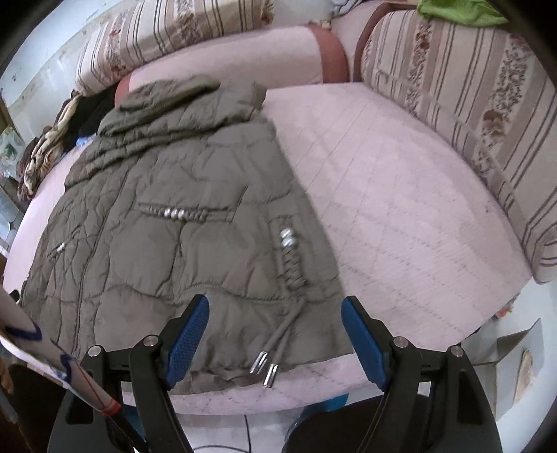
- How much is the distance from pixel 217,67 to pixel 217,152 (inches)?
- 17.9 inches
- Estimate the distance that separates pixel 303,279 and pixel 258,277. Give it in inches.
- 1.4 inches
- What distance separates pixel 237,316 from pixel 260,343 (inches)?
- 1.0 inches
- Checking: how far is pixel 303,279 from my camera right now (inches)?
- 6.4 inches
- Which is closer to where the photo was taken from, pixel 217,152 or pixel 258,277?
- pixel 258,277
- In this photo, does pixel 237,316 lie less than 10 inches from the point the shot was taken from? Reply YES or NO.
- YES
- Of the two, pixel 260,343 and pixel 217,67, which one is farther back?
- pixel 217,67
